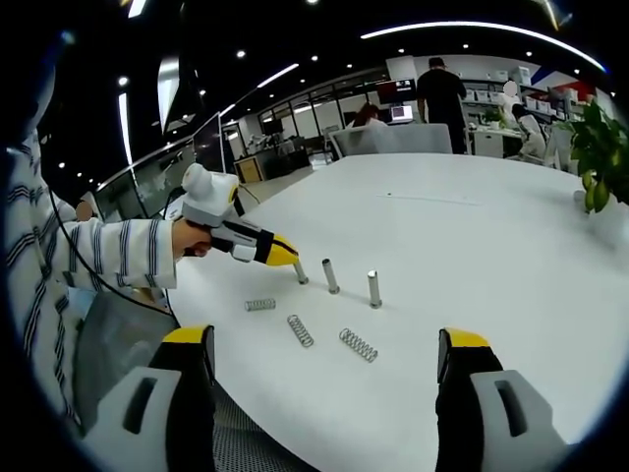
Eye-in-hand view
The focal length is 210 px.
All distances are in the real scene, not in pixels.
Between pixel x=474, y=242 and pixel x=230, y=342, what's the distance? 44.5 centimetres
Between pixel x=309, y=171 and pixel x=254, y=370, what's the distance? 462.3 centimetres
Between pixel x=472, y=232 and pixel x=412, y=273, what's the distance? 17.2 centimetres
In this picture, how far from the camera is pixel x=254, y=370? 22.0 centimetres
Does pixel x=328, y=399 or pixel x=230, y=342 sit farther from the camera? Pixel x=230, y=342
